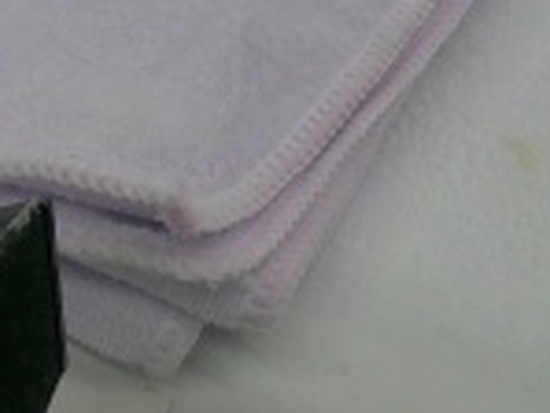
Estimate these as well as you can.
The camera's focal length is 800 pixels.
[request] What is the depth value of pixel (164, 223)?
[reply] ~12.1 centimeters
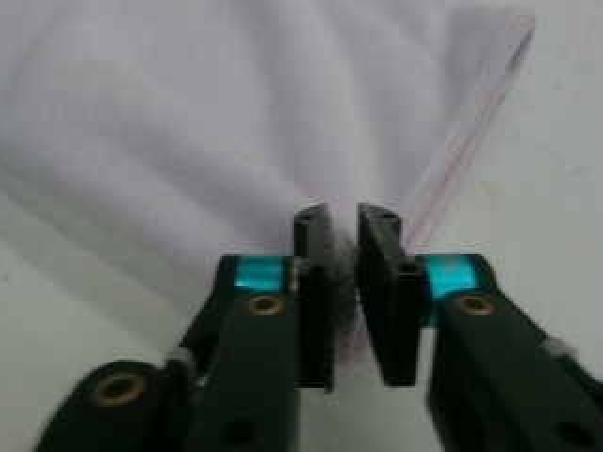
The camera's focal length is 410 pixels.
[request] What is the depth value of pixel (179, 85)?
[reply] ~16.5 centimeters
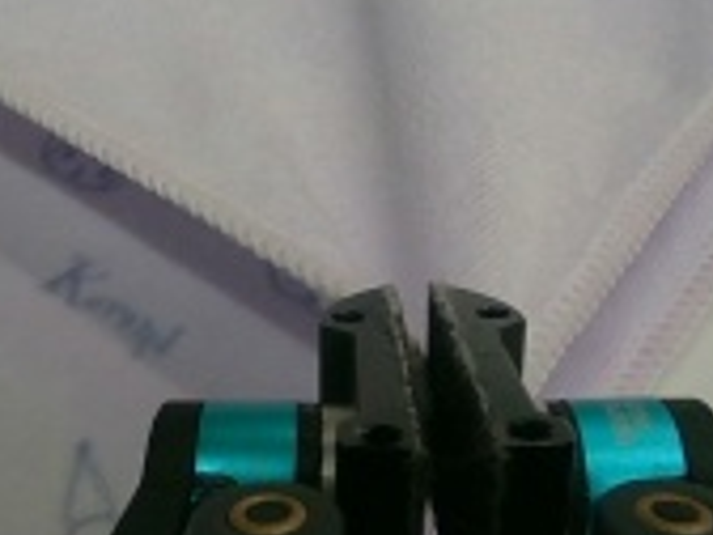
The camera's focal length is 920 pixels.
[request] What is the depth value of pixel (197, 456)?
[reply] ~8.0 centimeters
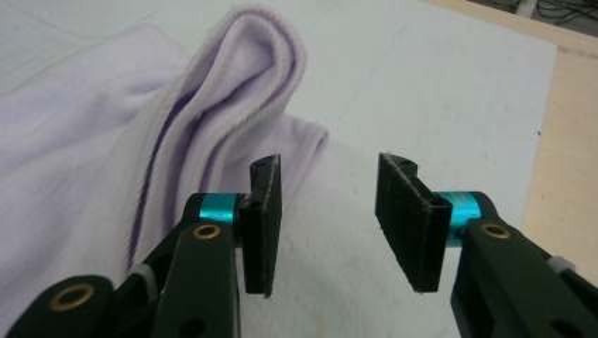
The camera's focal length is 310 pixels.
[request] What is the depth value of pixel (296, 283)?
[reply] ~14.7 centimeters
